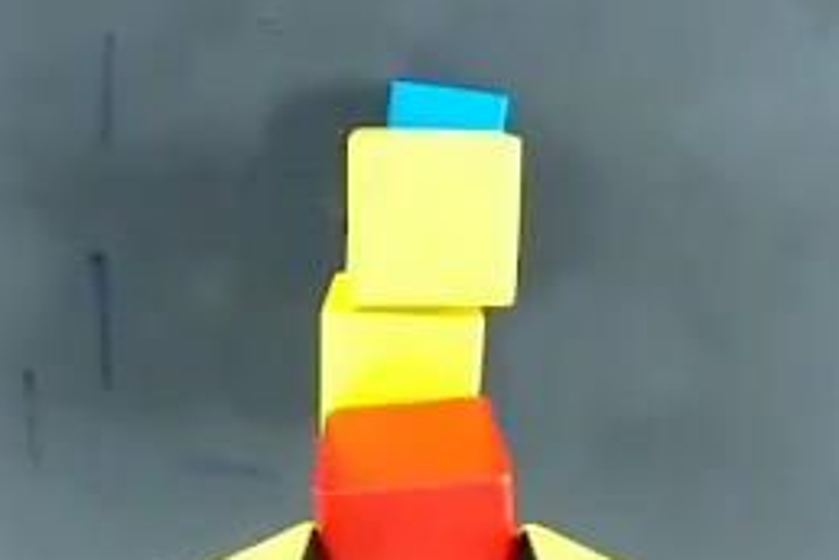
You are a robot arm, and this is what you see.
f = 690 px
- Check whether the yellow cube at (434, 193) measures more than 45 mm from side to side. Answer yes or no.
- No.
